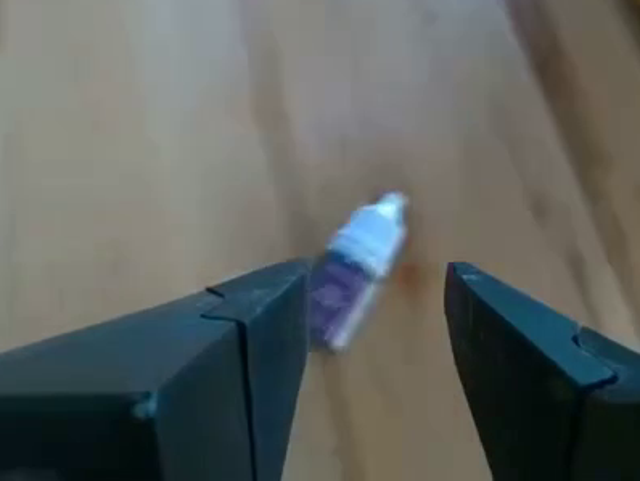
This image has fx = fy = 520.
<question>Figure out the distance from the fingertips to the purple dropper bottle at [354, 269]. Measure in mm. Return JSON.</question>
<answer>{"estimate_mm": 35}</answer>
